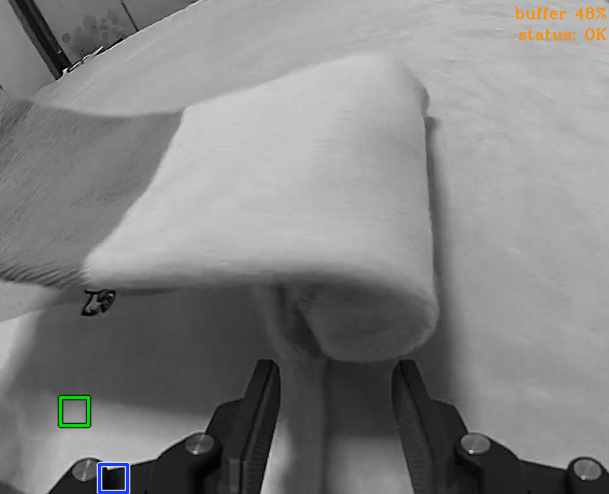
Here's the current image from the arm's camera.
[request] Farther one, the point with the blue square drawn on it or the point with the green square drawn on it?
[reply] The point with the green square drawn on it
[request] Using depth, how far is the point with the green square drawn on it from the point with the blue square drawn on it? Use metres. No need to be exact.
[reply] 0.14 meters
